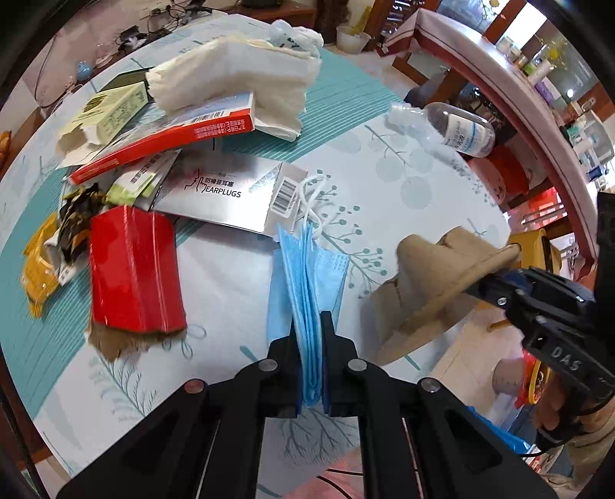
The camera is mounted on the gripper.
**How far into the scene is pixel column 223, row 88, counting from the camera?**
about 14.2 centimeters

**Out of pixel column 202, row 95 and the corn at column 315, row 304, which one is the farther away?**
can't see any corn

**How far is pixel column 132, row 310 located from pixel column 329, row 298?**
about 11.7 centimeters

**Find the distance between the floral tablecloth at column 404, row 184 and the camera.**
about 19.2 centimeters

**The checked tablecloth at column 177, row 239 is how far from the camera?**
not in frame

**Where in the image do you see a red-and-white box, and how far from the camera (in centimetres)?**
column 173, row 134, 10.8 centimeters

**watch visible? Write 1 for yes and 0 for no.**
0

**Work out whether pixel column 281, row 420 or the red box at column 135, row 269 is the more distant one.**
pixel column 281, row 420

